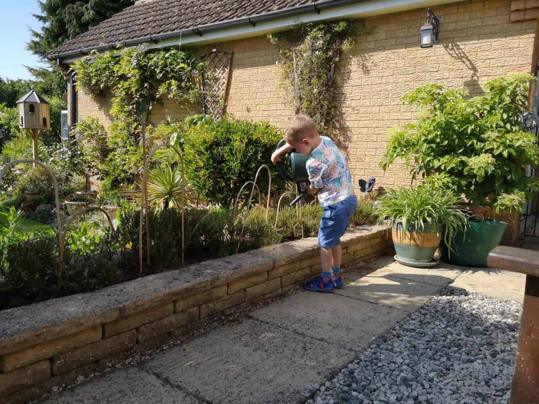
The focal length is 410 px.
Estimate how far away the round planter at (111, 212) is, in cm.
612.9
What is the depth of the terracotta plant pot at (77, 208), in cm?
677.7
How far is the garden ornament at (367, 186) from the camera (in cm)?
564.8
